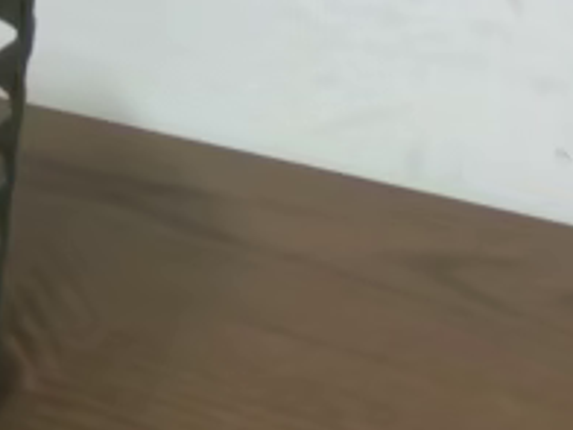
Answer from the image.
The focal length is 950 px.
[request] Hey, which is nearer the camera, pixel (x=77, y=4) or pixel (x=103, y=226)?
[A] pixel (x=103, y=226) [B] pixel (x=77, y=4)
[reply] A
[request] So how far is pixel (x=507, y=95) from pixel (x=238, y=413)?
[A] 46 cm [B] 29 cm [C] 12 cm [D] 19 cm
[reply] B
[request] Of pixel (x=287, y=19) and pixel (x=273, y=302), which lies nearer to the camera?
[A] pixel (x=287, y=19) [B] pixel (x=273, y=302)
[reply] B
